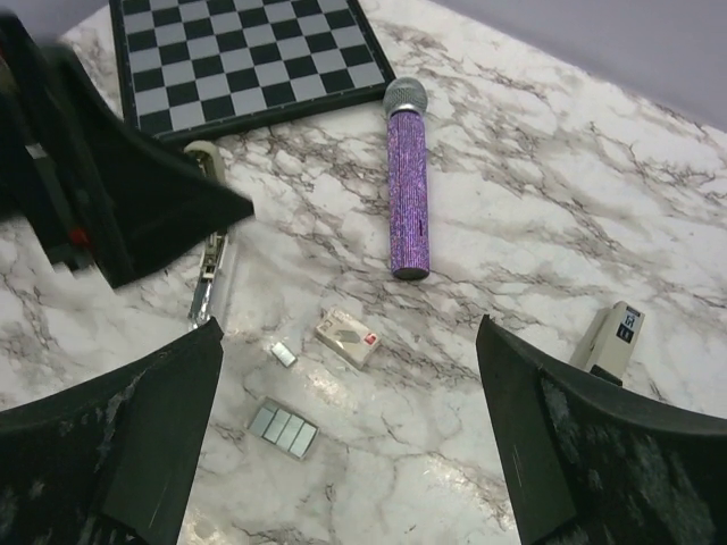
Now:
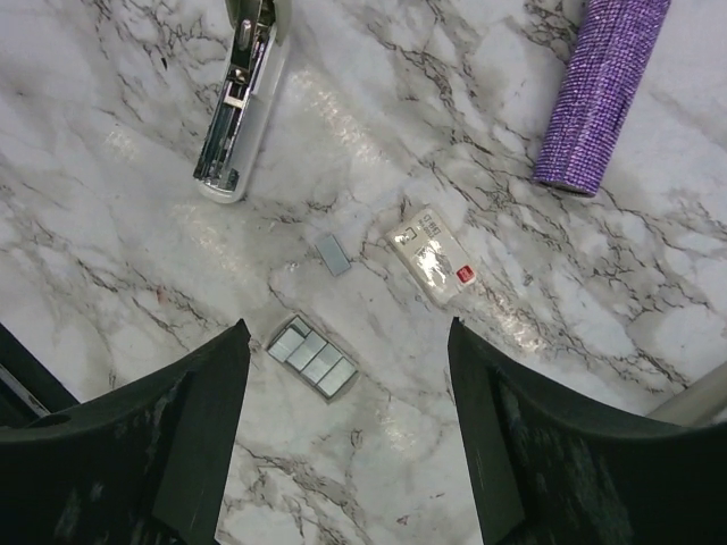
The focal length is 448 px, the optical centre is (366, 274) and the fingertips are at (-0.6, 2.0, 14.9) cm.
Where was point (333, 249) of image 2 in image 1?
[283, 350]
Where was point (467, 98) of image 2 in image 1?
[344, 248]
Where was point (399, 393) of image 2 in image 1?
[353, 443]
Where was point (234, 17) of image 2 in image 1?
[204, 239]
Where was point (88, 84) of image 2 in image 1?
[120, 295]
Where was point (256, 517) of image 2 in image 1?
out of view
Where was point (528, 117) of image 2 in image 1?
[381, 249]
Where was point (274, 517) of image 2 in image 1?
out of view
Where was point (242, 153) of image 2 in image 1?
[216, 306]
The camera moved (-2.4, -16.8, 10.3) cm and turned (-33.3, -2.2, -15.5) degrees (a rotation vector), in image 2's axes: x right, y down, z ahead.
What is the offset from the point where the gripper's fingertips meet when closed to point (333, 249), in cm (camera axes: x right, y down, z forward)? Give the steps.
In image 1: (283, 350)
Lens distortion: small
Without the rotation = (283, 350) rotated by (33.3, 2.2, 15.5) degrees = (314, 55)
Parallax in y = 55 - 249 = -194 px
Pixels from centre = 55 - 274 = -219 px
Depth = (focal length * move down - pixels from centre * move ahead) / parallax = (448 * (-16.8) - (-219) * 10.3) / (-194) = (-7526.4 - (-2255.7)) / (-194) = -5270.7 / (-194) = 27.2 cm
Right of the camera = (x - centre x) * depth / focal length = (333 - 366) * 27.2 / 448 = -2.0 cm
Down from the camera = (y - centre y) * depth / focal length = (249 - 274) * 27.2 / 448 = -1.5 cm
Offset = (right, down, depth) - fingertips = (-2.0, -1.5, 27.2) - (-0.6, 2.0, 14.9) = (-1.4, -3.5, 12.3) cm
Between the fingers? no
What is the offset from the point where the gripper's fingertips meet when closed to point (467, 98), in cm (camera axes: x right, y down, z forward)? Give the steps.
In image 1: (344, 248)
Lens distortion: small
Without the rotation = (344, 248) rotated by (33.3, 2.2, 15.5) degrees = (410, -59)
Parallax in y = -59 - 98 = -157 px
Pixels from centre = -59 - 274 = -333 px
Depth = (focal length * move down - pixels from centre * move ahead) / parallax = (448 * (-16.8) - (-333) * 10.3) / (-157) = (-7526.4 - (-3429.9)) / (-157) = -4096.5 / (-157) = 26.1 cm
Right of the camera = (x - centre x) * depth / focal length = (467 - 366) * 26.1 / 448 = 5.9 cm
Down from the camera = (y - centre y) * depth / focal length = (98 - 274) * 26.1 / 448 = -10.3 cm
Offset = (right, down, depth) - fingertips = (5.9, -10.3, 26.1) - (-0.6, 2.0, 14.9) = (6.5, -12.3, 11.2) cm
Between the fingers? no
